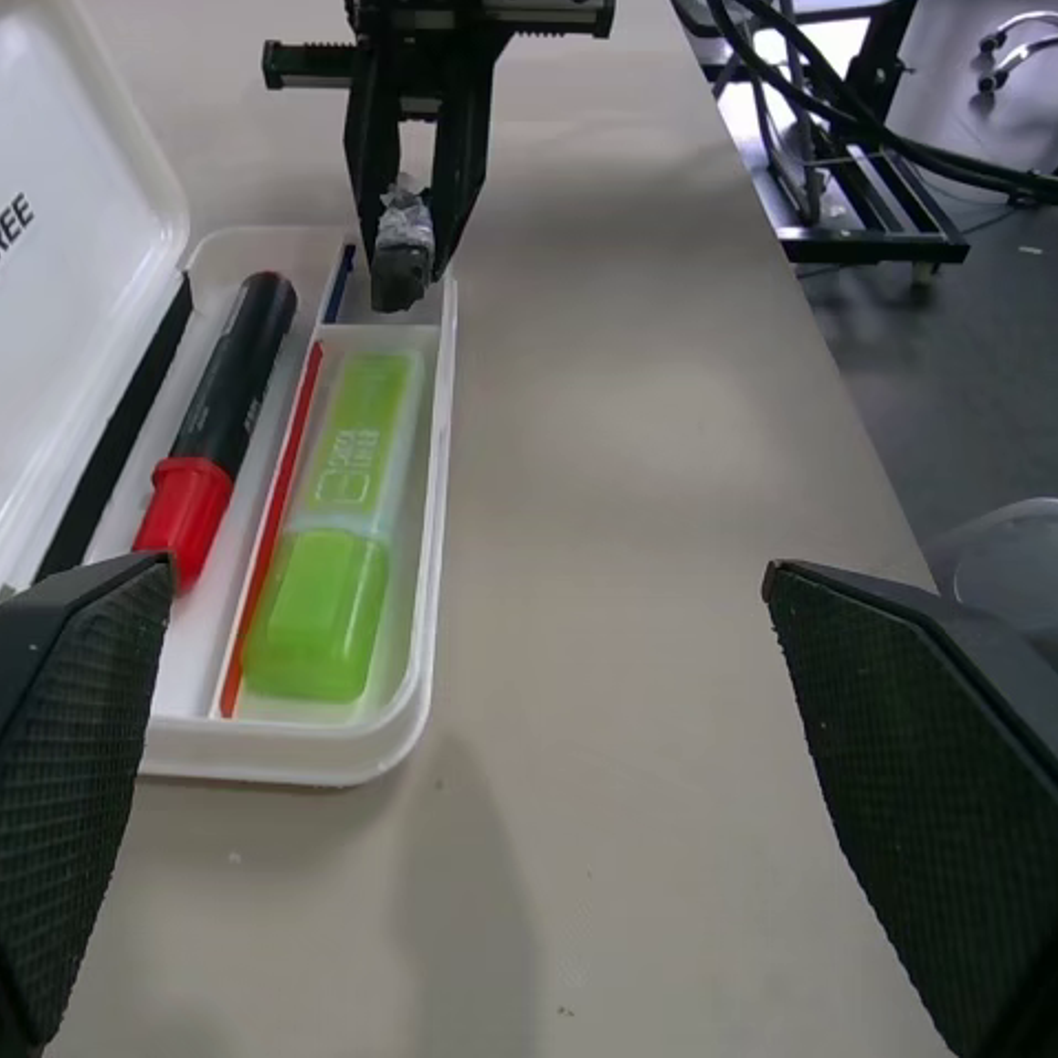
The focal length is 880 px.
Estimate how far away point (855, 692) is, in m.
0.084
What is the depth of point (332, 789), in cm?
16.8
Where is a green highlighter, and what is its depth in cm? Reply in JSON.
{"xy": [314, 628], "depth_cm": 16.9}
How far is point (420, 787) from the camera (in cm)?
16.7
